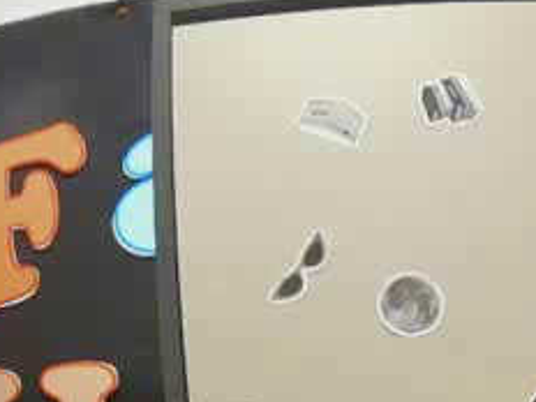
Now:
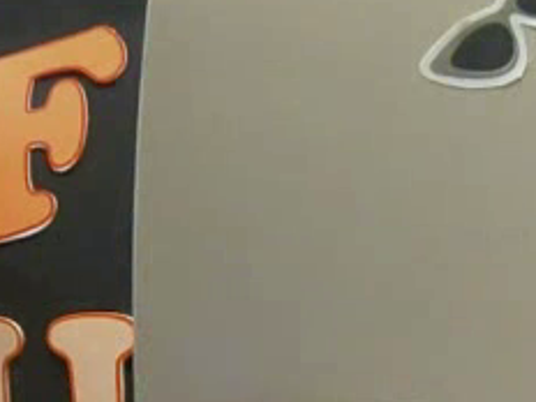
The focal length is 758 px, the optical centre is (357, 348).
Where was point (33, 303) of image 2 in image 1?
[26, 356]
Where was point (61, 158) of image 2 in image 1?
[39, 237]
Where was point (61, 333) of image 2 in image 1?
[51, 379]
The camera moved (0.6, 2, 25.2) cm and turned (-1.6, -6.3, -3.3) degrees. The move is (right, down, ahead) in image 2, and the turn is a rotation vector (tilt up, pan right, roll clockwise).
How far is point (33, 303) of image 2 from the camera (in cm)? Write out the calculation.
Match in image 1: (26, 356)
Lens distortion: too large to triangulate
Estimated depth ≈ 79.4 cm
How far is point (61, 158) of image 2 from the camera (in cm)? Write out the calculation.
Match in image 1: (39, 237)
Lens distortion: too large to triangulate
Estimated depth ≈ 79.6 cm
